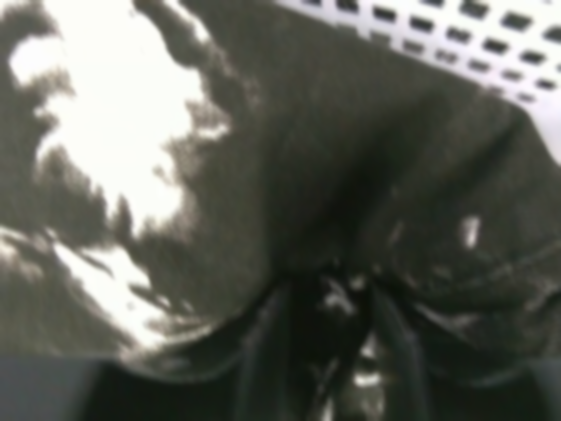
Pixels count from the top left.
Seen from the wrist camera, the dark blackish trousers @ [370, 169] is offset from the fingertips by 9 millimeters right.
